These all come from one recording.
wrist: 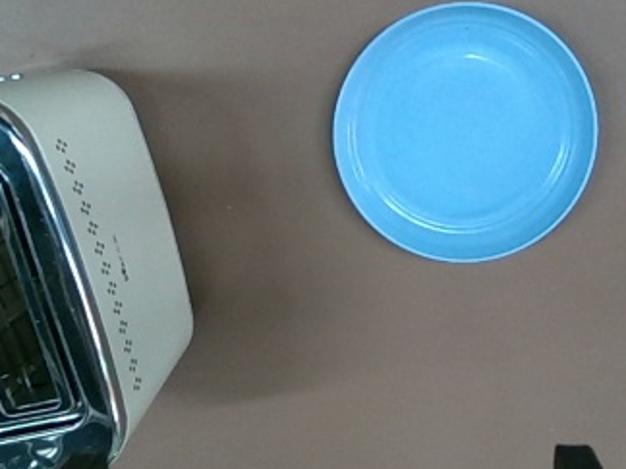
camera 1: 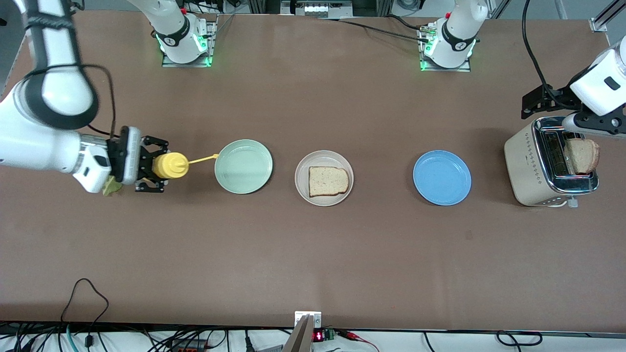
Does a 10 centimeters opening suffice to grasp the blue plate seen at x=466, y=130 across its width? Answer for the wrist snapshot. no
